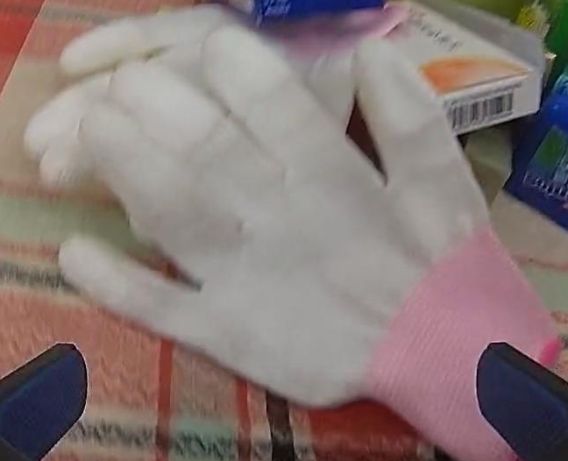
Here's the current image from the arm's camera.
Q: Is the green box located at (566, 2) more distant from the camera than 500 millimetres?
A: no
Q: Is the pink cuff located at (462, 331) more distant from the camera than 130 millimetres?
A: yes
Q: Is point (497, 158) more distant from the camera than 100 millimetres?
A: yes
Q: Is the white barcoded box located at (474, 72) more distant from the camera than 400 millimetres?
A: no
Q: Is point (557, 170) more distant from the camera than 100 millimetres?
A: yes
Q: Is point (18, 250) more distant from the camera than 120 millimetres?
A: yes
